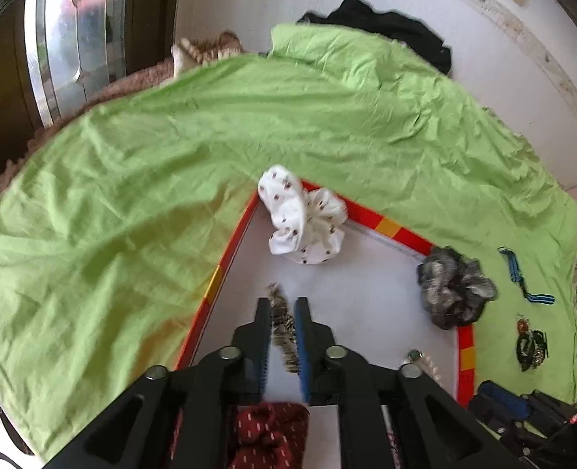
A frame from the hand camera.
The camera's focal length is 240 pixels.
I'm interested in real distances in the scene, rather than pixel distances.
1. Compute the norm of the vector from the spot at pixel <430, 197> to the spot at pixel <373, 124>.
approx. 16.3 centimetres
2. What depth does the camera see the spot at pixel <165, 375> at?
approx. 6.2 centimetres
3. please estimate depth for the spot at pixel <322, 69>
approx. 43.6 centimetres
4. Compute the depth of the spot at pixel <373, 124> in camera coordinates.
approx. 38.4 centimetres
